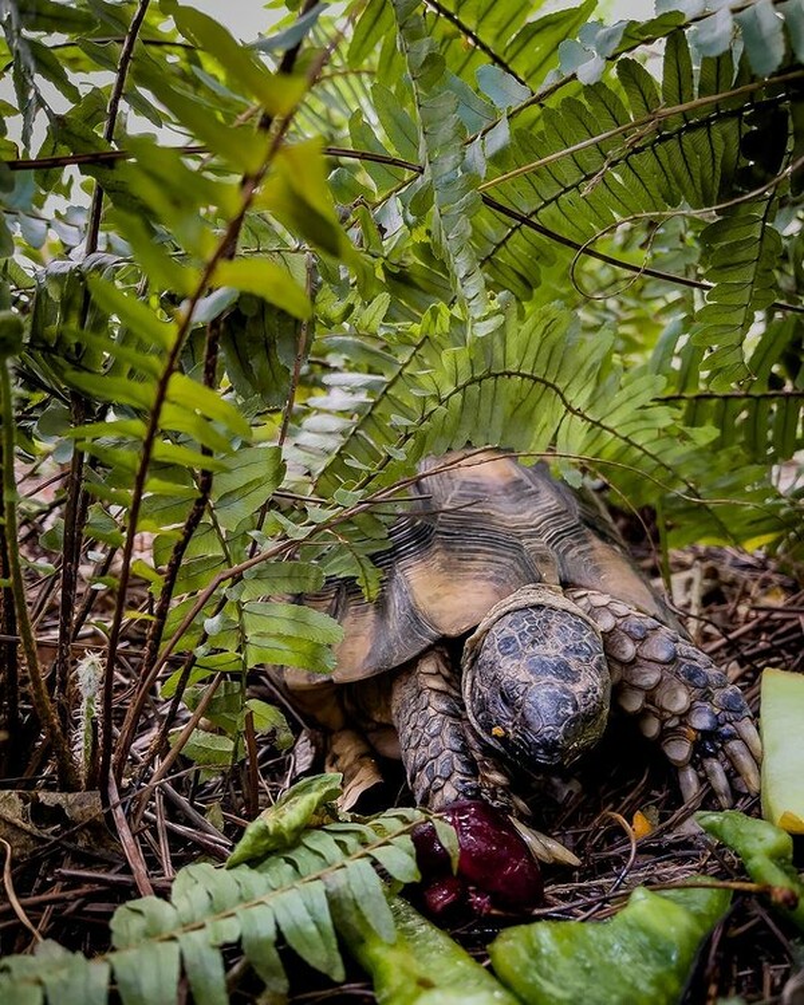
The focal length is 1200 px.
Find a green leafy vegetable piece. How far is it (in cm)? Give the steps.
Position in the image: (286, 819)
Opposite edges: (227, 867), (339, 775)
Span in the image = √((339 − 227)² + (867 − 775)²) = 145 px
True span ≈ 4.6 cm
Distance from the camera = focal length × true span ÷ span in the image = 1200 × 4.6 ÷ 145 = 38.1 cm
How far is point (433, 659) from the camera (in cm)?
55.5
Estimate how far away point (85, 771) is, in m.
0.41
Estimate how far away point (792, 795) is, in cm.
41.9
